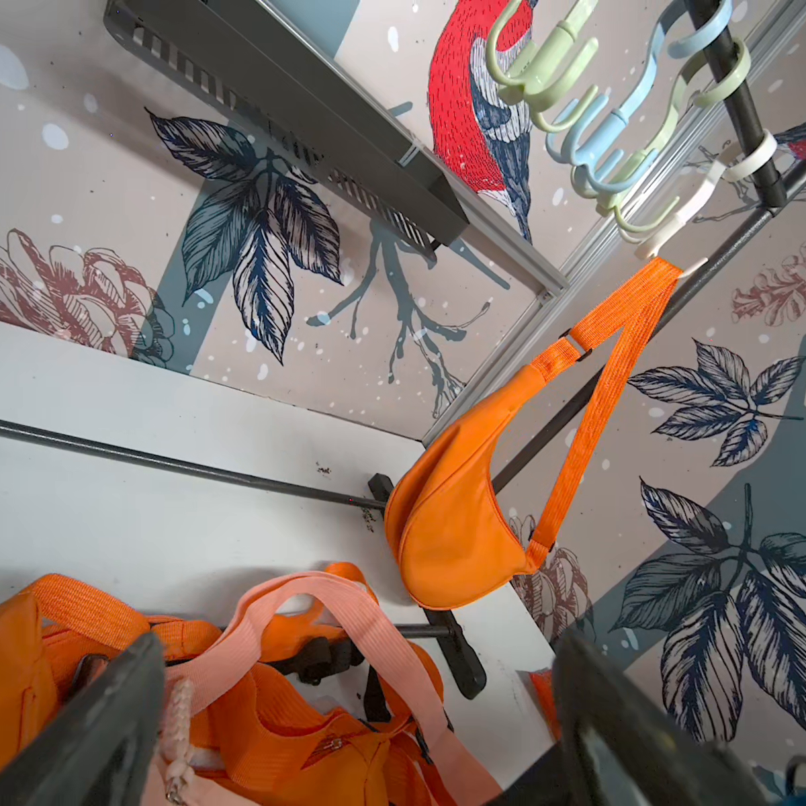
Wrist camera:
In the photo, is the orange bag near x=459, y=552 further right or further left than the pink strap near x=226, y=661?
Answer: Right
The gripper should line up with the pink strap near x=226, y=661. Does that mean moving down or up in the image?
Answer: Down
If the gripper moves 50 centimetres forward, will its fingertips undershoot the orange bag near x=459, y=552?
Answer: No
